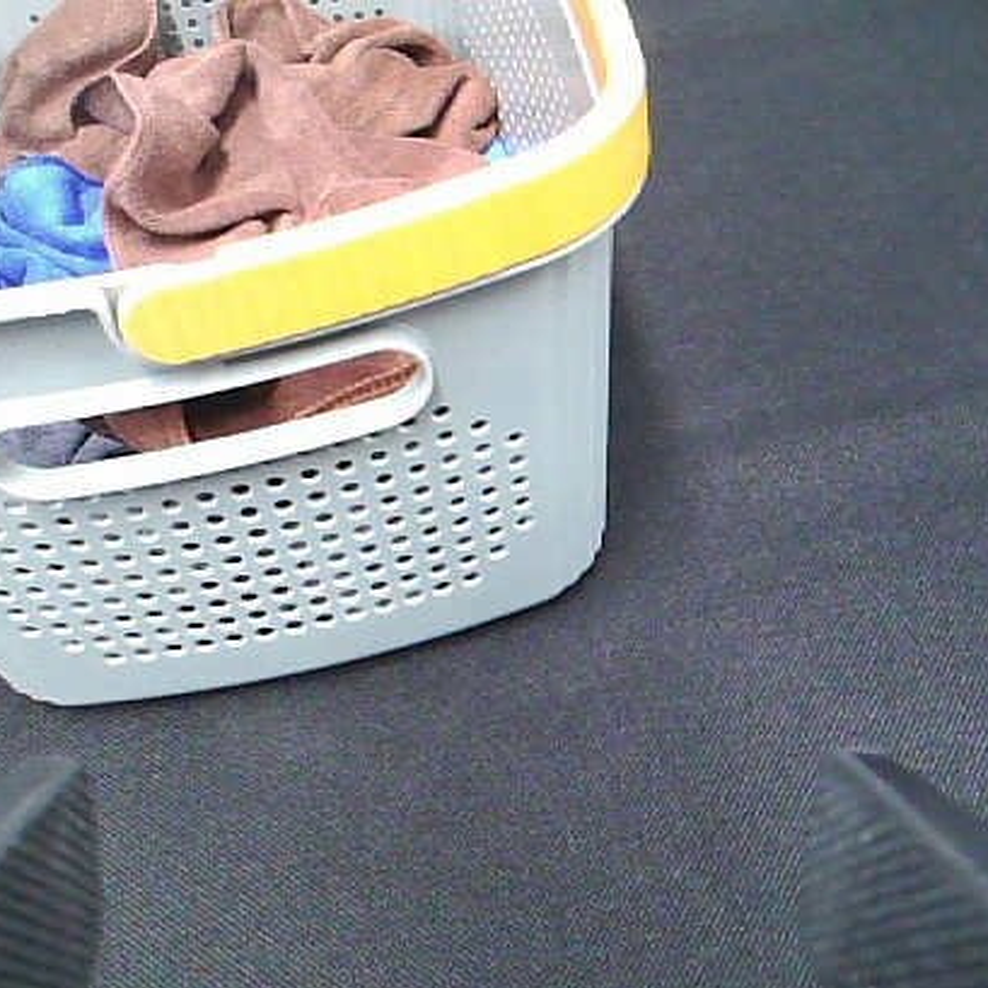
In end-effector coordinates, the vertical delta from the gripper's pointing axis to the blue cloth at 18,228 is 13 mm up.
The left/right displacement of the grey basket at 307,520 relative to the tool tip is 39 mm to the left.
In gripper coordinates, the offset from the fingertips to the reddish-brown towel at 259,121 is 74 mm to the left, 53 mm up and 436 mm forward.
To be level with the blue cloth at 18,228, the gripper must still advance 396 mm.
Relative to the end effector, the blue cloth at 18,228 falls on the left.
